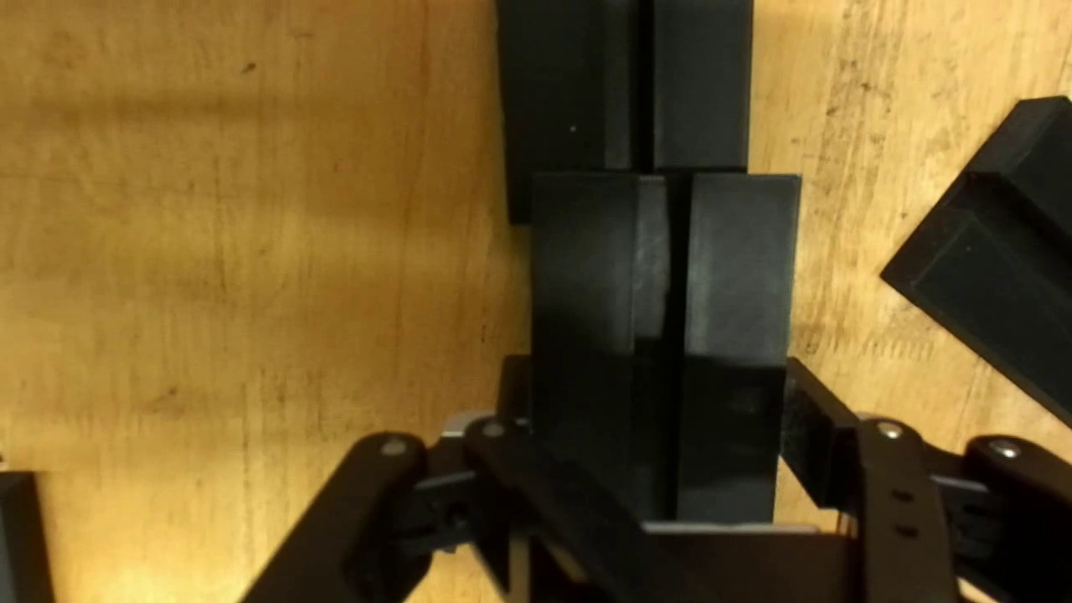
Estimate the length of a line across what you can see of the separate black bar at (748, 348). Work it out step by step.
Physical size ≈ 2.4 cm
Edges: (684, 345), (786, 350)
Size in pixels = √((786 − 684)² + (350 − 345)²) = 102 px
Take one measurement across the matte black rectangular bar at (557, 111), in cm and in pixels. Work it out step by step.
Physical size ≈ 3.2 cm
Edges: (503, 111), (633, 111)
Size in pixels = 633 − 503 = 130 px
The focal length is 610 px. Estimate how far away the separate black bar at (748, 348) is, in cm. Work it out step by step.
Distance from the camera = focal length × physical size ÷ size in pixels = 610 × 2.4 ÷ 102 = 14.4 cm
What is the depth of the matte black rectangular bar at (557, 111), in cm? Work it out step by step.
Distance from the camera = focal length × physical size ÷ size in pixels = 610 × 3.2 ÷ 130 = 15.0 cm
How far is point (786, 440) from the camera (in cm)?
15.1
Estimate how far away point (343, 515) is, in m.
0.10
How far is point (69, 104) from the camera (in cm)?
15.4
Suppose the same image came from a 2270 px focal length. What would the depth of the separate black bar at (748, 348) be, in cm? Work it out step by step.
Distance from the camera = focal length × physical size ÷ size in pixels = 2270 × 2.4 ÷ 102 = 53.4 cm
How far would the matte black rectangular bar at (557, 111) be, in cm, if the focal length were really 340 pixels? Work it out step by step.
Distance from the camera = focal length × physical size ÷ size in pixels = 340 × 3.2 ÷ 130 = 8.4 cm
